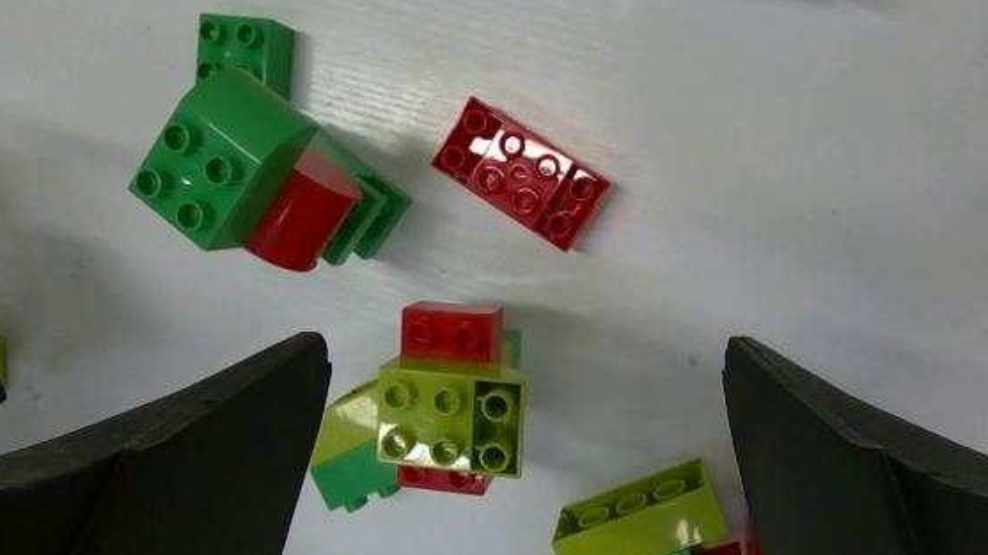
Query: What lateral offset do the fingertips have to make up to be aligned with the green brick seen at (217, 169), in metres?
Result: left: 0.091m
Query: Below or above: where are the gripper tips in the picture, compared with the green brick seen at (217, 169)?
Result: below
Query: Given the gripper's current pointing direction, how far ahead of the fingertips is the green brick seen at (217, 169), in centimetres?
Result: 6.8cm
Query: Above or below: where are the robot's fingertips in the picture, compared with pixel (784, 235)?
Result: below
